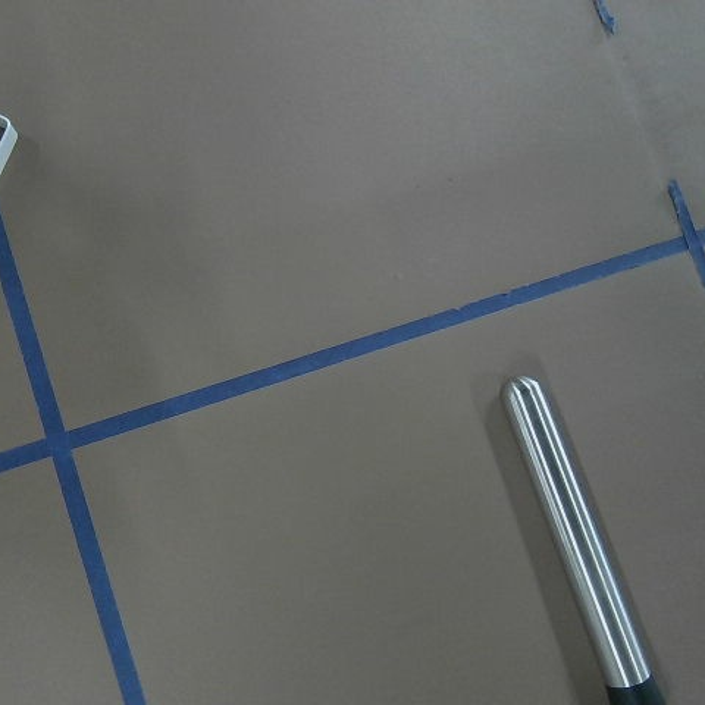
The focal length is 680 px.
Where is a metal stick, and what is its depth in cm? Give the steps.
Location: (576, 542)
Endpoints: (560, 551), (604, 535)
Size in the image = √((604 − 560)² + (551 − 535)²) = 47 px
Real size ≈ 2.7 cm
Depth = focal length × real size / size in the image = 680 × 2.7 / 47 = 39.1 cm
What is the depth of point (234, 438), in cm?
37.5
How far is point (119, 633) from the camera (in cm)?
35.1
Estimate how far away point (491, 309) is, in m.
0.409
